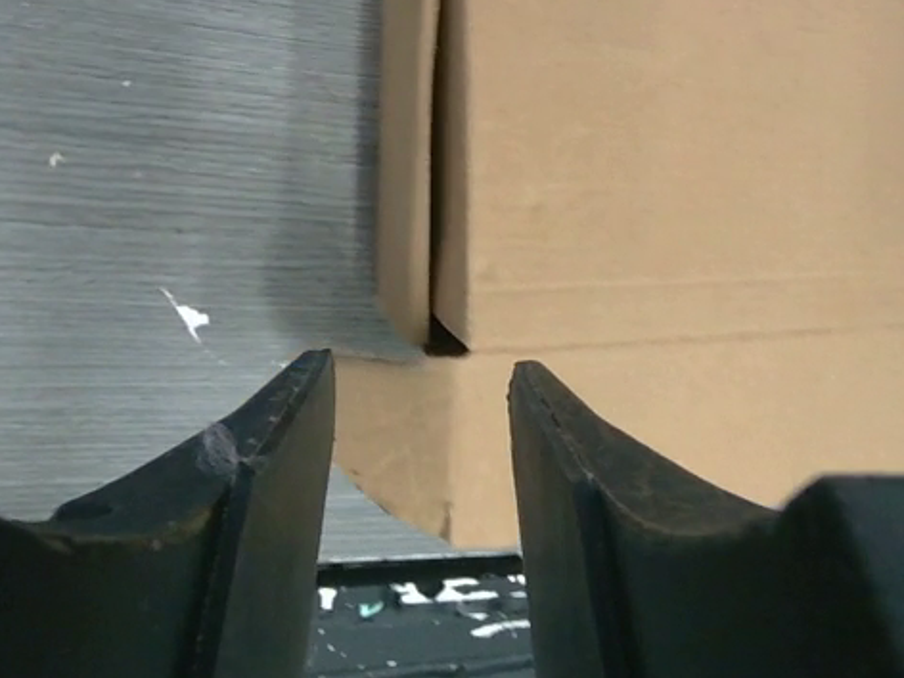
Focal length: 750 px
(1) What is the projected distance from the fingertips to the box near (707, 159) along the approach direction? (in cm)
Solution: approx. 9.4 cm
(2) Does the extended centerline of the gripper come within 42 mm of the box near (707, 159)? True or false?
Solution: false
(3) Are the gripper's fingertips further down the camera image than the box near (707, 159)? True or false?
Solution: true
